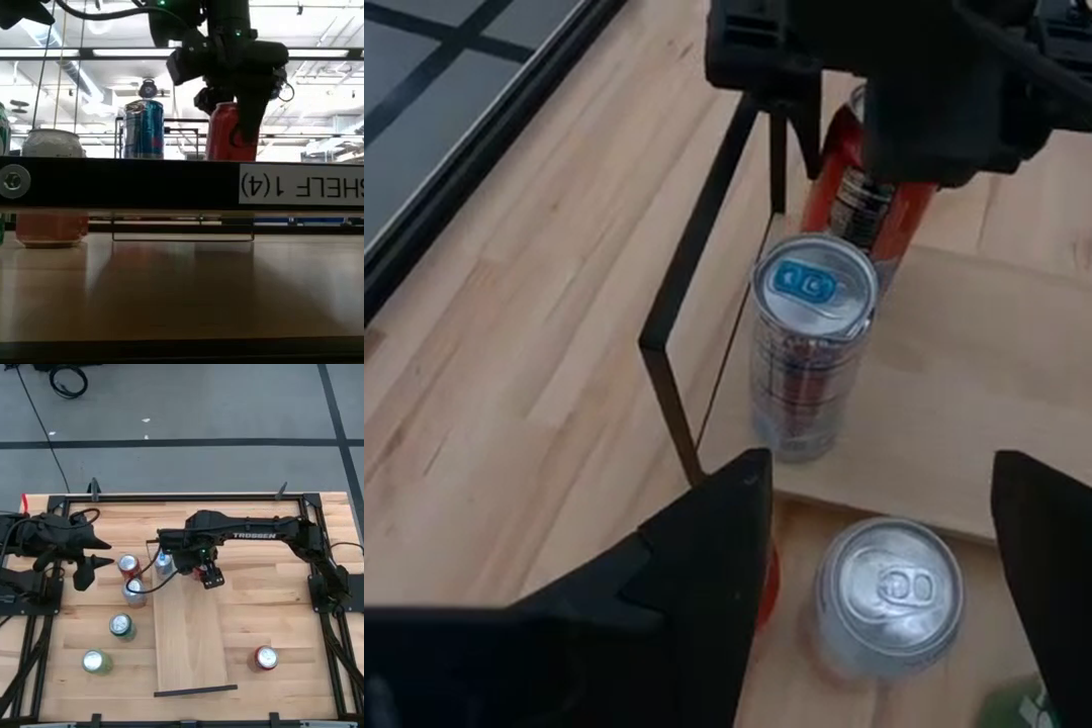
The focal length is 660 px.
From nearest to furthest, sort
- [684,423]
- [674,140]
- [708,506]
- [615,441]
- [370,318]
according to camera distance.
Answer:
[708,506] < [684,423] < [615,441] < [370,318] < [674,140]

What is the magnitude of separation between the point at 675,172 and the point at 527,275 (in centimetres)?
14.8

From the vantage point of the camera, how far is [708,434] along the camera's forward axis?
0.381 metres

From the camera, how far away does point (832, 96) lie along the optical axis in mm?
574

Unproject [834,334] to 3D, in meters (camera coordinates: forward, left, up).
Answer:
(0.256, -0.042, 0.012)

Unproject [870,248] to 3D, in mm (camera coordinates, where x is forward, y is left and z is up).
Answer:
(356, -79, 64)

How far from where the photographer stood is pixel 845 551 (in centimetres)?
27.1

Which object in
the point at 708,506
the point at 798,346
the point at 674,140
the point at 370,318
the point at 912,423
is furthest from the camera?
the point at 674,140

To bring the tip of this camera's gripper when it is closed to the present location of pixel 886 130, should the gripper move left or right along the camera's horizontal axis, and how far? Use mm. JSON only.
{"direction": "right", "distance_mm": 30}

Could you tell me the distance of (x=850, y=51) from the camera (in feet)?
0.661

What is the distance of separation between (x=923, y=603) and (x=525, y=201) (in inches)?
16.89

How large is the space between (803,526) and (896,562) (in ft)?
0.434

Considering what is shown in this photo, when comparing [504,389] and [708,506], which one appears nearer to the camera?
[708,506]

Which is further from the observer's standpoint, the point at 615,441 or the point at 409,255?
the point at 409,255

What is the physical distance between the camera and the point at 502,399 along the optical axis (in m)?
0.448

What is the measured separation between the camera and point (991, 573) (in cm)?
37.2

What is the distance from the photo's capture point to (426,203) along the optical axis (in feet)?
1.694

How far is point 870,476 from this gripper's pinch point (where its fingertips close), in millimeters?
266

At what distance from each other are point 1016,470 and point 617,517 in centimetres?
33.8

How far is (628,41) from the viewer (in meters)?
0.640

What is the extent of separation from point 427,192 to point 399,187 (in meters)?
1.404

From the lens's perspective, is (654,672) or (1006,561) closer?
(654,672)

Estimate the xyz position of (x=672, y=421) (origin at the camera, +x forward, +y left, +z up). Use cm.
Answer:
(30.8, 2.4, -2.7)

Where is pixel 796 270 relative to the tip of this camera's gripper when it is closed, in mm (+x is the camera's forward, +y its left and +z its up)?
(164, -2, 59)

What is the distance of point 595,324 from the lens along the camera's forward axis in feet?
1.560

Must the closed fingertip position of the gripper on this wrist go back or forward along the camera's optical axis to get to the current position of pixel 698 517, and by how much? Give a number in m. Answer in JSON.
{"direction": "back", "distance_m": 0.027}

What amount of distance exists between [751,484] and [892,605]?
0.196 m
